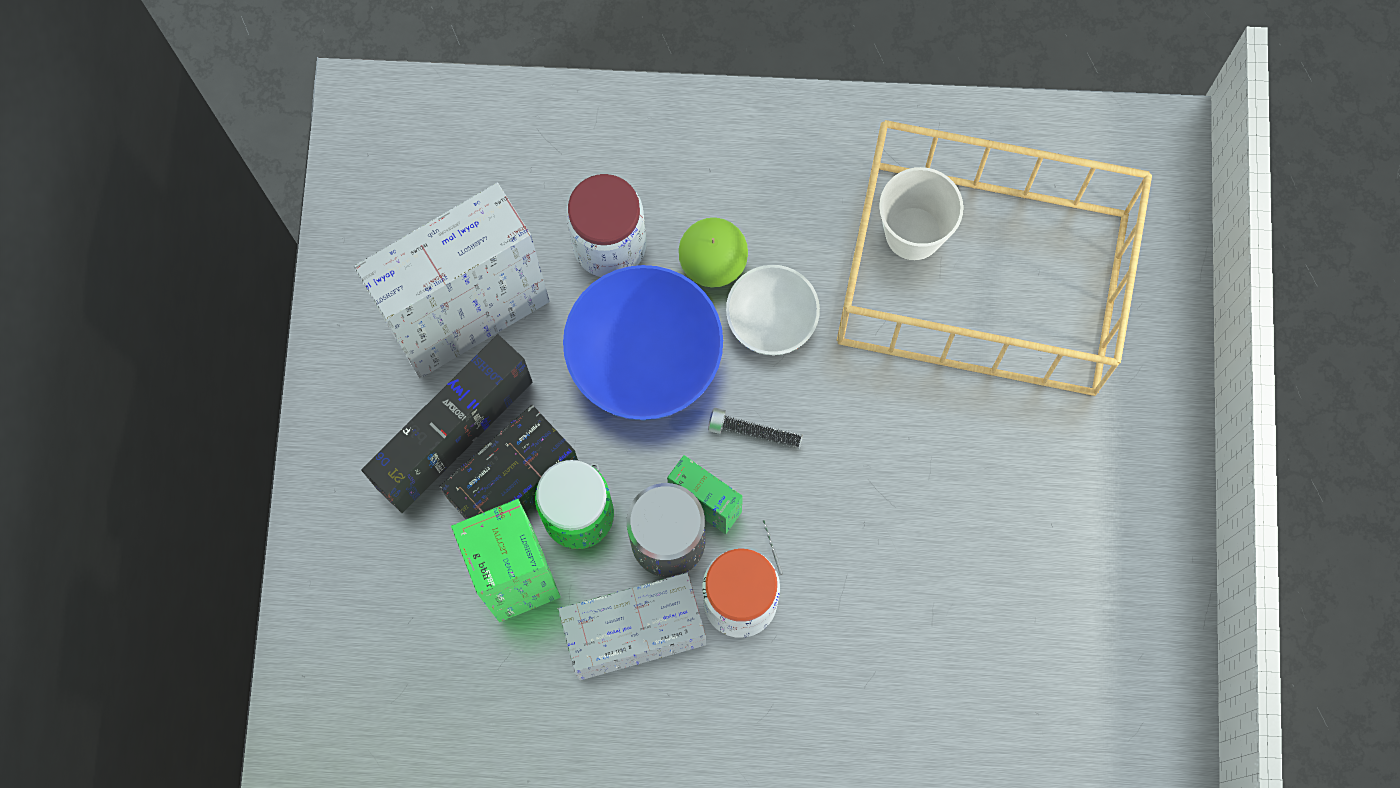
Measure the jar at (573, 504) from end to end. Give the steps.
Physical size ~ 6.9 cm
Edge pixels: (540, 516), (609, 492)
Size in the image = sqrt((609 - 540)**2 + (516 - 492)**2) = 73 px
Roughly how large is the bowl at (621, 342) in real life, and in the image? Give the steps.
Physical size ~ 15.9 cm
Edge pixels: (563, 342), (722, 342)
Size in the image = 722 - 563 = 159 px
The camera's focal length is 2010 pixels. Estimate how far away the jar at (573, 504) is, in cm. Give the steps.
Depth = focal length * physical size / size in the image = 2010 * 6.9 / 73 = 190.0 cm
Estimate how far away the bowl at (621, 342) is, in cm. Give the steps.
Depth = focal length * physical size / size in the image = 2010 * 15.9 / 159 = 201.0 cm
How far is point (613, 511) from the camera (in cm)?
198.5
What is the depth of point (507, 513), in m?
1.810
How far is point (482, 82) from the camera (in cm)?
211.8
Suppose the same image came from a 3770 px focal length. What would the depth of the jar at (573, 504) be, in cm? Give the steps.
Depth = focal length * physical size / size in the image = 3770 * 6.9 / 73 = 356.3 cm
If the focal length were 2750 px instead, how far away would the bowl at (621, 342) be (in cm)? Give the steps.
Depth = focal length * physical size / size in the image = 2750 * 15.9 / 159 = 275.0 cm
